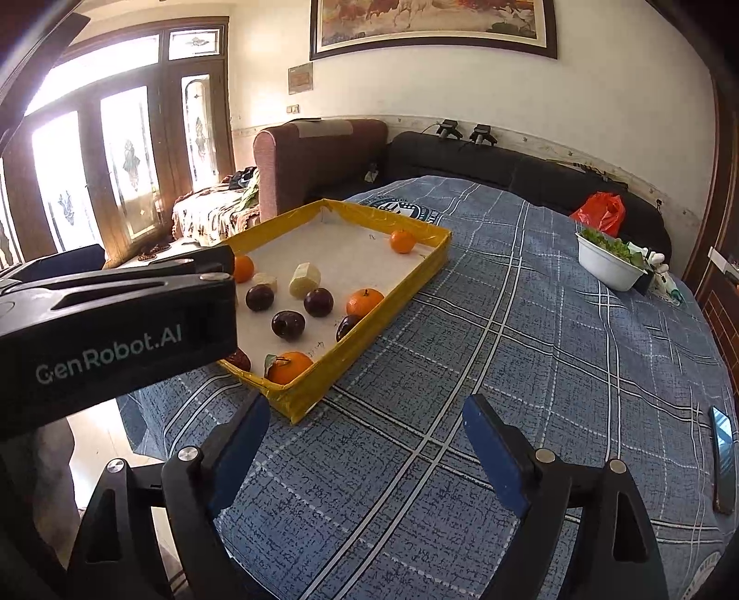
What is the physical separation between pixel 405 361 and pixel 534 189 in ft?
4.978

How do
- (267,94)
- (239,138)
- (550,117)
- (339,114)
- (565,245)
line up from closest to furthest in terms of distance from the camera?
(565,245) → (550,117) → (339,114) → (267,94) → (239,138)

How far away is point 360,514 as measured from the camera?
0.137 metres

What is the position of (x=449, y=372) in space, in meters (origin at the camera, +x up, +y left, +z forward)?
(-0.046, -0.072, 0.232)

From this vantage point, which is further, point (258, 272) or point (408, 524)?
point (258, 272)

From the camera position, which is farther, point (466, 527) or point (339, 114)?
point (339, 114)

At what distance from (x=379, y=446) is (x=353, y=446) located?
0.017m

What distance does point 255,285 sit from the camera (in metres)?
0.279

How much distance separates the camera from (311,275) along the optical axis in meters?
0.290

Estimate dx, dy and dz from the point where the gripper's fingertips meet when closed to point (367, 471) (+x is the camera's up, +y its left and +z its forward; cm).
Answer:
(-6.1, 0.0, 3.3)

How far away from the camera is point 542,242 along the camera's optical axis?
0.414 m

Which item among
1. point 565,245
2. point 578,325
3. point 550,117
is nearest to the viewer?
point 578,325

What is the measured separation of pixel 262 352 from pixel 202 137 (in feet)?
11.240

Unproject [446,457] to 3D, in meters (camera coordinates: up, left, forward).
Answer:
(-0.095, -0.055, 0.172)

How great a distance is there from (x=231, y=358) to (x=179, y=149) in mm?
3277

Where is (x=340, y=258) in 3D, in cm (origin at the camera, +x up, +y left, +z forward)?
(7.9, 3.3, 37.0)

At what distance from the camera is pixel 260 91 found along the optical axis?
82.92 inches

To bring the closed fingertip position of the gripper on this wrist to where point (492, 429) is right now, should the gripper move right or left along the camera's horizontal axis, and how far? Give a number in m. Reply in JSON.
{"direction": "right", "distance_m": 0.042}

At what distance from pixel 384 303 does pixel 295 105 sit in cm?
275.5

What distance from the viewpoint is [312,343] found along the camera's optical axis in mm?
251

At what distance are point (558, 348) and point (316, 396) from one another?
0.249m

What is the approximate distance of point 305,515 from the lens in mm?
132

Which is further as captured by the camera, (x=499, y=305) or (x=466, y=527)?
(x=499, y=305)

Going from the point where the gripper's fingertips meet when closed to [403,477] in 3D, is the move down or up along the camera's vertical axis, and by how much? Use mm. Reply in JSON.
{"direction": "down", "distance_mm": 64}

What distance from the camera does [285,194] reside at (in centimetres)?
137.1

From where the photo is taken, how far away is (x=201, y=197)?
81.04 inches

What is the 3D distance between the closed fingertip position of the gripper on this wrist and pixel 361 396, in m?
0.087
